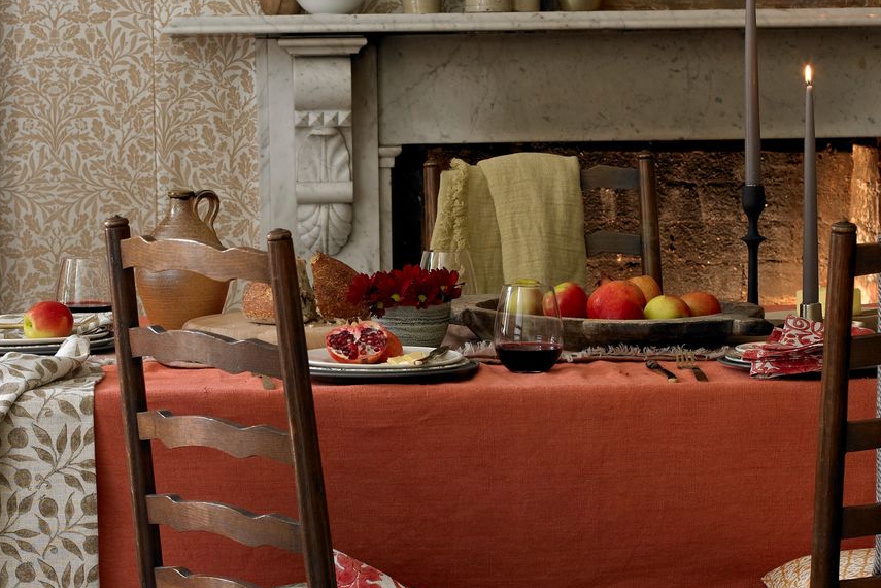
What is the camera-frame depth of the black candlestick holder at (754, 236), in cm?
431.1
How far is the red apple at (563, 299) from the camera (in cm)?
425.3
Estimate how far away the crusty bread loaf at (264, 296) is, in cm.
439.6
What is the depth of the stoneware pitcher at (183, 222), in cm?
441.3
